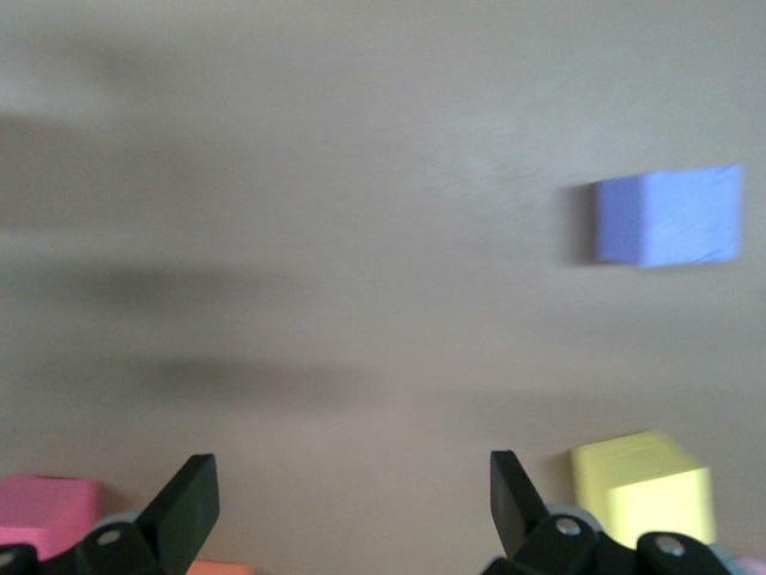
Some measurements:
I'd like to know the width of the cube near (661, 218). (Unit: inches) Roughly is fine.
Answer:
2
